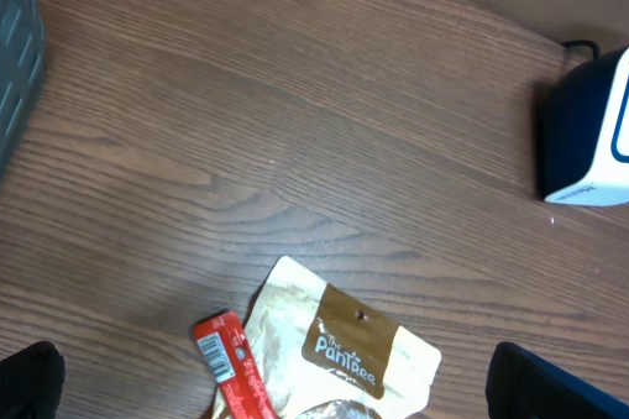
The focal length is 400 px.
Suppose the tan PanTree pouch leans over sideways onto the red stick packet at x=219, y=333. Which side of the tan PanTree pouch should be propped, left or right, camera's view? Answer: Left
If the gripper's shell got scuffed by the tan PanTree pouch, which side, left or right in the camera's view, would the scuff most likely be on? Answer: Right
